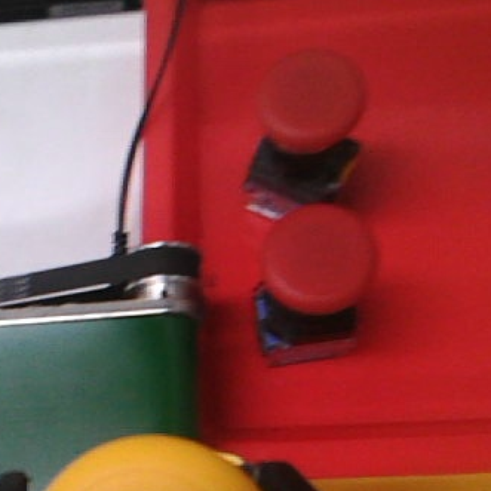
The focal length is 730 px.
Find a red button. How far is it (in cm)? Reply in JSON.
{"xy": [313, 91], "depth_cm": 25.8}
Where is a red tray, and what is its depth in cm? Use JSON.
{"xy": [481, 368], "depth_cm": 29.3}
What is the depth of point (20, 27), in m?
0.381
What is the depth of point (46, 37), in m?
0.377
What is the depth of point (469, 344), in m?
0.297
